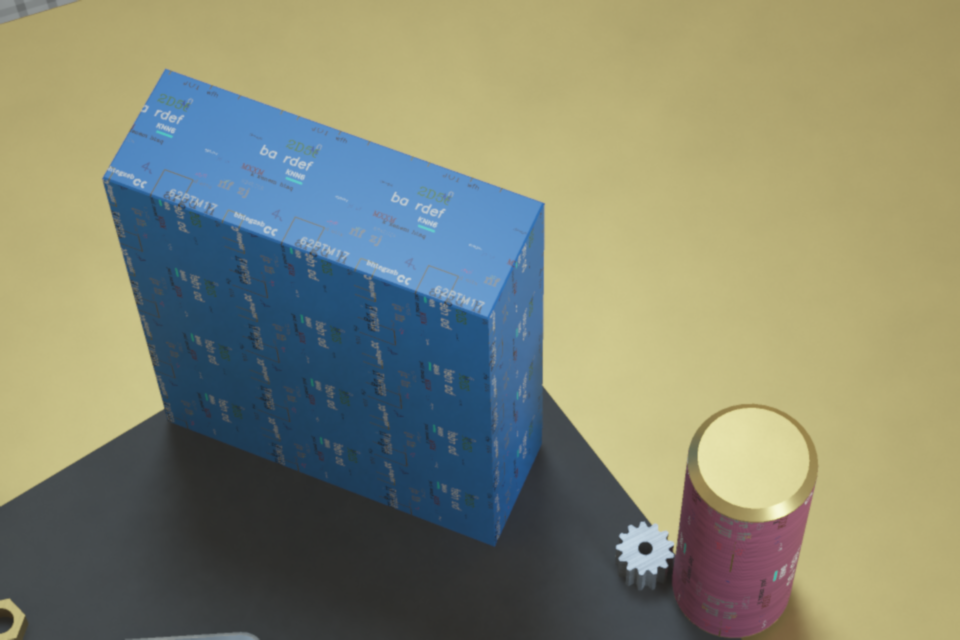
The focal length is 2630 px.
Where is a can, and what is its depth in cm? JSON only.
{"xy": [743, 519], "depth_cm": 105.6}
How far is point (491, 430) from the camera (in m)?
1.088
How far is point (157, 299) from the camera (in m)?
1.113
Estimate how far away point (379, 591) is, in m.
1.184
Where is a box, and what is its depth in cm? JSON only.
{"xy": [335, 302], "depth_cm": 104.5}
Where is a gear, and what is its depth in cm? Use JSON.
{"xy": [644, 556], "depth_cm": 117.1}
